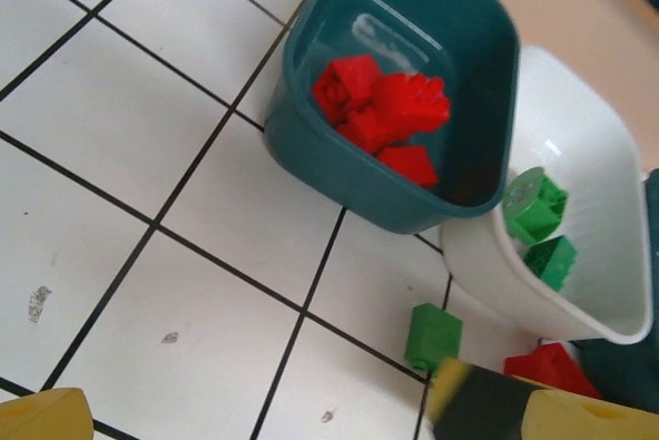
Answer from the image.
> Which way should I jog the tool to line it up with the white container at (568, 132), left or right?
right
> How much more must the gripper move forward for its fingers to be level with the red lego at (341, 91) (mm)? Leave out the unit.
252
> Estimate the left/right move needed to align the gripper with the red lego at (341, 91). In mm, please.
right 25
> Along the gripper frame's vertical axis, how far is the red lego at (341, 91) from where the gripper points (mm)?
up 36
> If the gripper moves 160 mm in the direction it points, is it still short of the white container, or not? Write 1 for yes and 0 for no.
1
